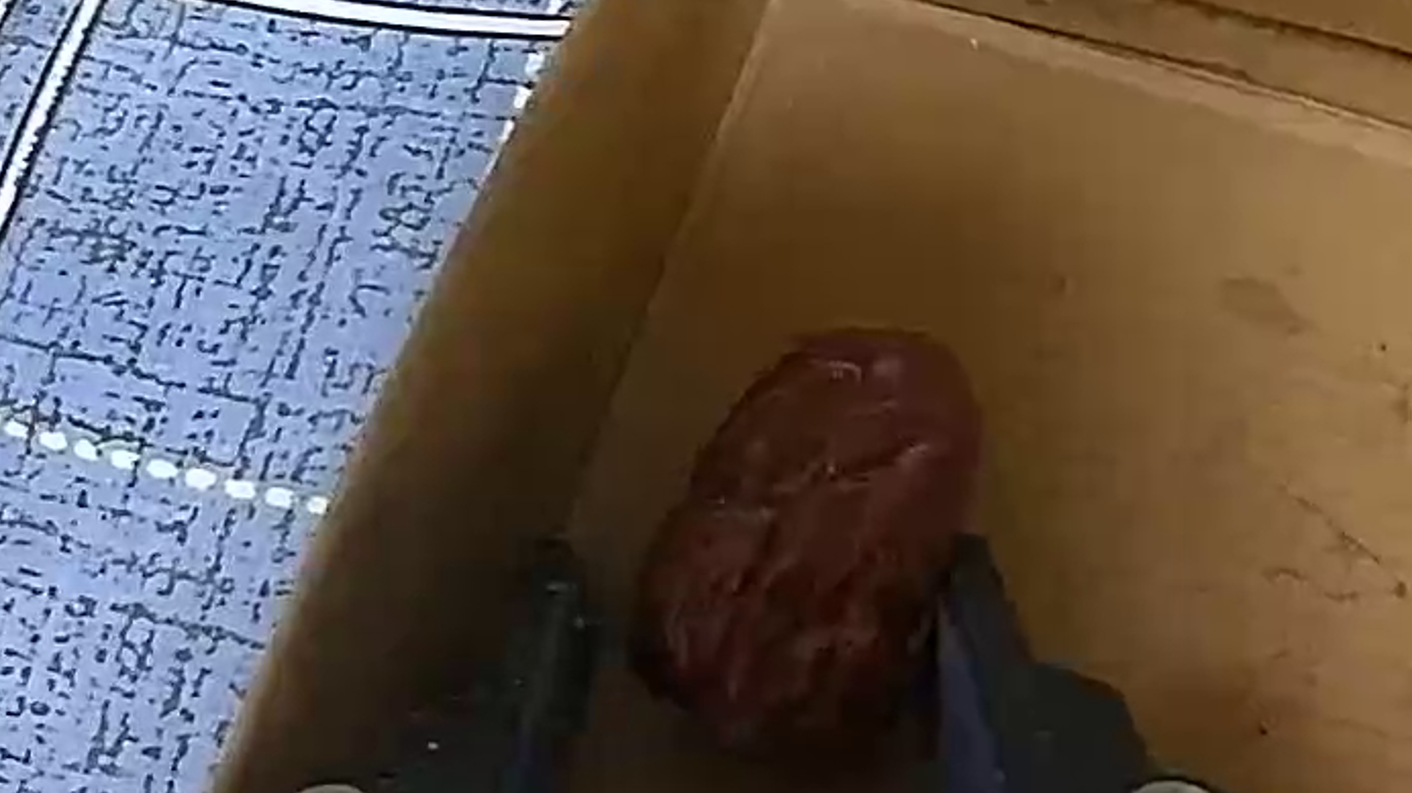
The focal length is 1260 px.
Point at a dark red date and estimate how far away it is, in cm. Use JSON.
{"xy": [811, 537], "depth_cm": 10.9}
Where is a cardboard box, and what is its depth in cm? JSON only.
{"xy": [1168, 17], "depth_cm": 15.5}
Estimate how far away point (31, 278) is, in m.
0.150
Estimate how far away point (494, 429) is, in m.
0.119
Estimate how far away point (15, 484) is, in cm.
13.8
